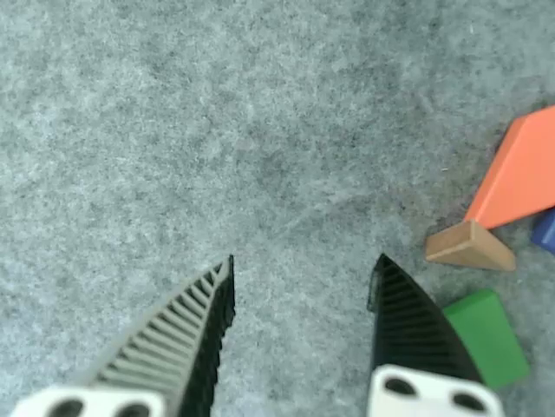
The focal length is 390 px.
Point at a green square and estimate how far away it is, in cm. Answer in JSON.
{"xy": [486, 334], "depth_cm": 14.1}
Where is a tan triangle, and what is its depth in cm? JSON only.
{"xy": [468, 247], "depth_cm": 12.8}
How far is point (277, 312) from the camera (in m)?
0.151
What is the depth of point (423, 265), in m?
0.150
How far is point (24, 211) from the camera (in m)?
0.147
